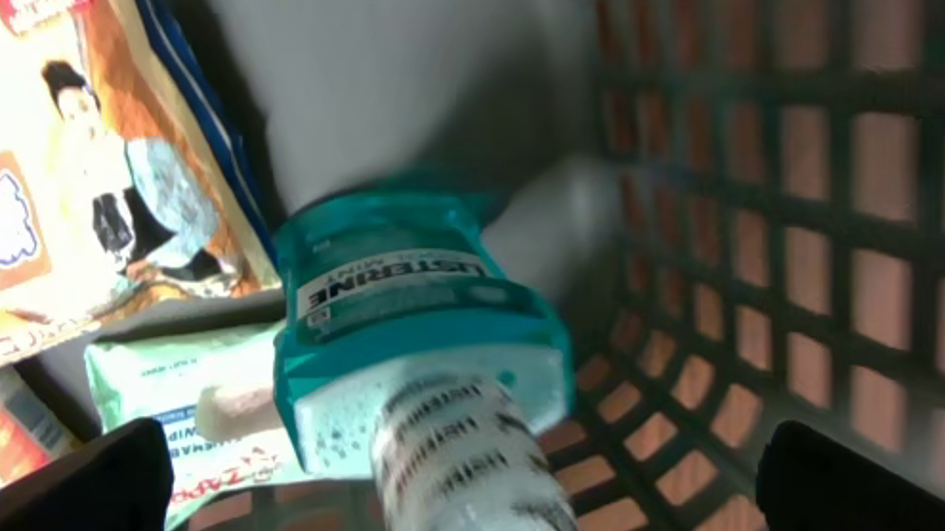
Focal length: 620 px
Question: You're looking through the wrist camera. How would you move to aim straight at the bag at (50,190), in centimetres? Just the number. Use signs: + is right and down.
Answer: (-12.5, -0.2)

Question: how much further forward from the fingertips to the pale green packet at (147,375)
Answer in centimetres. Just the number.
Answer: 11.5

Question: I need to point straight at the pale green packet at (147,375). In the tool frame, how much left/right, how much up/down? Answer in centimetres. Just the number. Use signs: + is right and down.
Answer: (-11.8, 7.8)

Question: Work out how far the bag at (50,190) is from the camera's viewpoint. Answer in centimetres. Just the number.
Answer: 18.8

